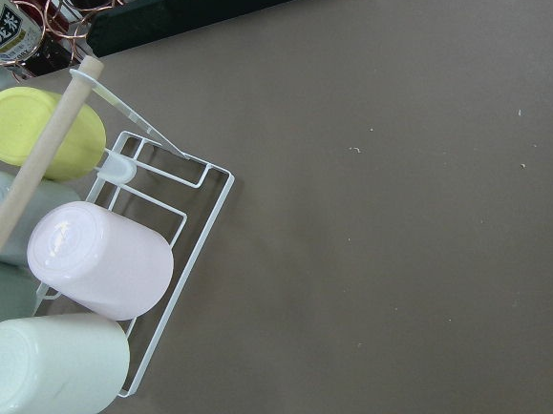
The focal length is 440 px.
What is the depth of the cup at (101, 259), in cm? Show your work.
Real span ≈ 10.1 cm
Edges: (36, 227), (165, 291)
Span in the image = √((165 − 36)² + (291 − 227)²) = 144 px
Depth = focal length × real span ÷ span in the image = 440 × 10.1 ÷ 144 = 30.9 cm
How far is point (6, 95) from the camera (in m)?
0.311
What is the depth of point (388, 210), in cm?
43.1
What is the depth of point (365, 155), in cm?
44.7
